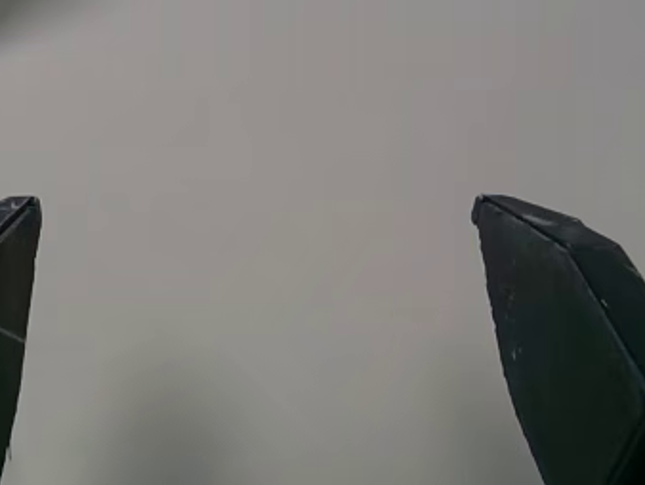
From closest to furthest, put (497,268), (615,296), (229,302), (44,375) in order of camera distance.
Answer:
(615,296) < (497,268) < (44,375) < (229,302)

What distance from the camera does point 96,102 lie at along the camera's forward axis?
0.22m

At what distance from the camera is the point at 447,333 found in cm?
20.3

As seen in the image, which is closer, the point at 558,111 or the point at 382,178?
the point at 382,178

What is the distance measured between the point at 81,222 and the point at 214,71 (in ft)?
0.23

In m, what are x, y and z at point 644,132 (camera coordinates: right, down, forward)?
(0.102, -0.036, 0.259)

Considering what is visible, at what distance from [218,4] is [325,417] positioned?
0.14 m

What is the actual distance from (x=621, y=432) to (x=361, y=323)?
11.4cm

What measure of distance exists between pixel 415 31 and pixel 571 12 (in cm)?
6.4

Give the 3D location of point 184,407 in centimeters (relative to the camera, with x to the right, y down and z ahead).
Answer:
(-3.3, 3.9, 17.7)

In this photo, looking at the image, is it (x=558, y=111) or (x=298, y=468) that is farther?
(x=558, y=111)

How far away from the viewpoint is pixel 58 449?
166 mm

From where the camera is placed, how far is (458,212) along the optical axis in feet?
0.74

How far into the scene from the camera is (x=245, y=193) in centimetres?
21.2

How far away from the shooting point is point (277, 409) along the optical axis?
18.2 cm

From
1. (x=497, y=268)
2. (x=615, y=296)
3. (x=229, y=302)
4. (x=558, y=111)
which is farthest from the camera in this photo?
(x=558, y=111)

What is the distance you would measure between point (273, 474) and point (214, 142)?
0.10 meters

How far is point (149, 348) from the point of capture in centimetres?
18.2

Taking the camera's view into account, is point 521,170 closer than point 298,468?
No

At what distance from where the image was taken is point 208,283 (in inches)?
7.68

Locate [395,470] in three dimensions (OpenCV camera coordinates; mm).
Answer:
(16, 52, 181)

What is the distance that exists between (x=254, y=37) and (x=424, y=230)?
0.09 m

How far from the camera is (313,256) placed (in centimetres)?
20.6
